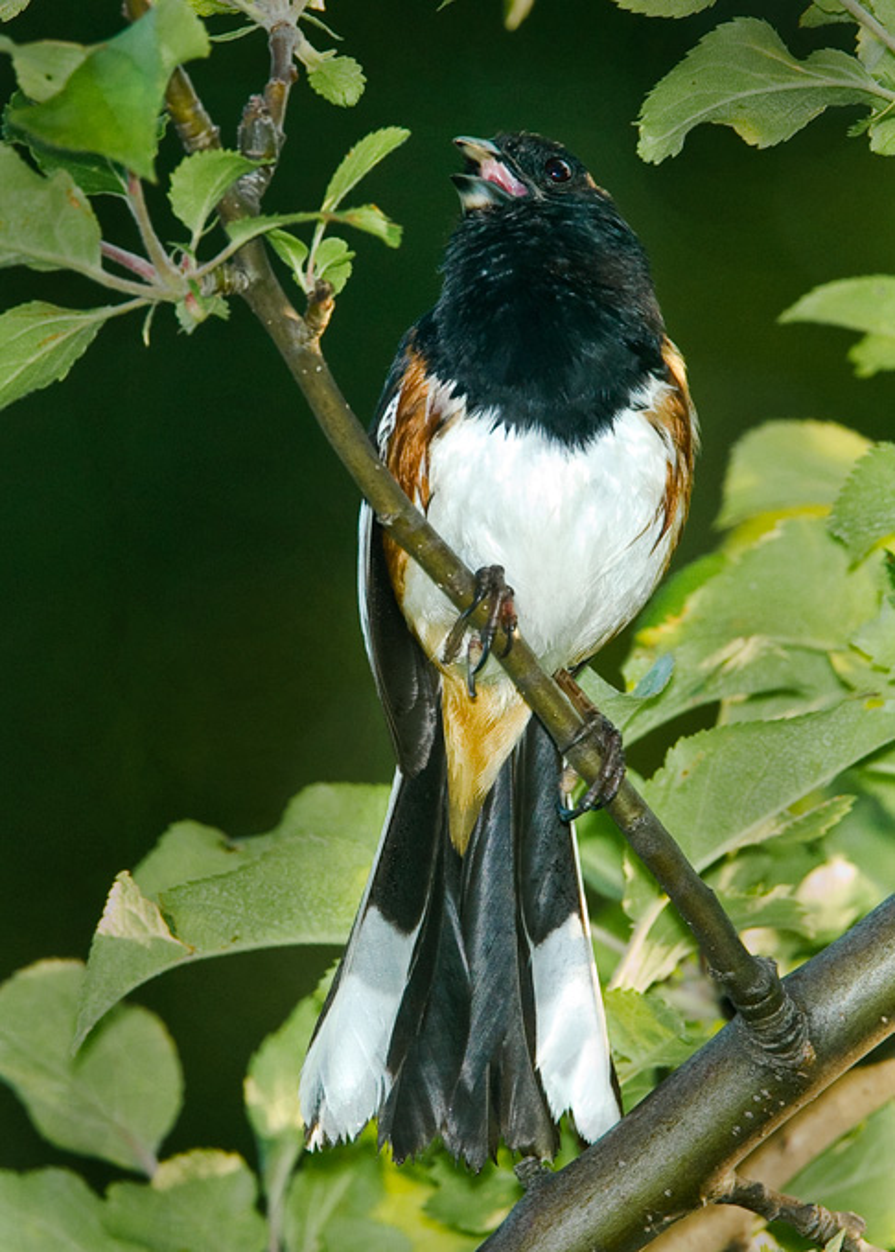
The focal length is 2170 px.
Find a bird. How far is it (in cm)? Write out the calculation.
Position in the image: (477, 765)
Opposite edges: (448, 1147), (558, 146)
Apparent size = √((558 − 448)² + (1147 − 146)²) = 1007 px
Physical size ≈ 19.6 cm
Distance from the camera = focal length × physical size ÷ apparent size = 2170 × 19.6 ÷ 1007 = 42.2 cm
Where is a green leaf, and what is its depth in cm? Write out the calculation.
Position in the image: (236, 892)
Opposite edges: (89, 965), (383, 814)
Apparent size = √((383 − 89)² + (965 − 814)²) = 331 px
Physical size ≈ 5.2 cm
Distance from the camera = focal length × physical size ÷ apparent size = 2170 × 5.2 ÷ 331 = 34.1 cm
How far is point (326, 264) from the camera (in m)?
0.296
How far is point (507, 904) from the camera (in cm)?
42.2
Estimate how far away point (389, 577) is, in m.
0.448
